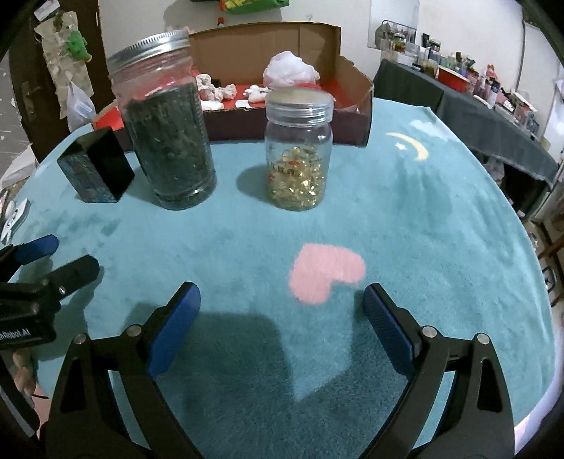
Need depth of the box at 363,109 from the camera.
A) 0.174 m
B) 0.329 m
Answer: A
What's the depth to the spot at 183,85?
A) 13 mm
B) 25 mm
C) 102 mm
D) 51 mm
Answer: C
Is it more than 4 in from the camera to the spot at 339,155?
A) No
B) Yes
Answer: B
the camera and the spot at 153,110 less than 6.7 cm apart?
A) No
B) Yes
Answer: A
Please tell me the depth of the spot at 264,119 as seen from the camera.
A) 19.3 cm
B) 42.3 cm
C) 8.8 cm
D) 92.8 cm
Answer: A
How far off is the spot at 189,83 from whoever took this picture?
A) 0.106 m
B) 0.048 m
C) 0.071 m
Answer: A
